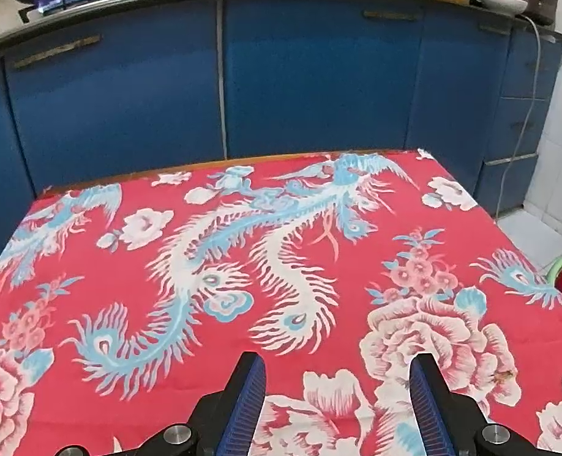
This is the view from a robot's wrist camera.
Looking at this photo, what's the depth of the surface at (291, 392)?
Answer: about 8.6 inches
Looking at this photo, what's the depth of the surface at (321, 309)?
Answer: about 10.8 inches
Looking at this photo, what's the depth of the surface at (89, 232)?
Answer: about 15.0 inches
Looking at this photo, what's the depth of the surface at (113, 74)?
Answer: about 21.8 inches
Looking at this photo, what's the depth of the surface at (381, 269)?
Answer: about 12.0 inches
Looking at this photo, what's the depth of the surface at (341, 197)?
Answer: about 16.0 inches
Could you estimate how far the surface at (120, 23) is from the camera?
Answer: about 20.2 inches
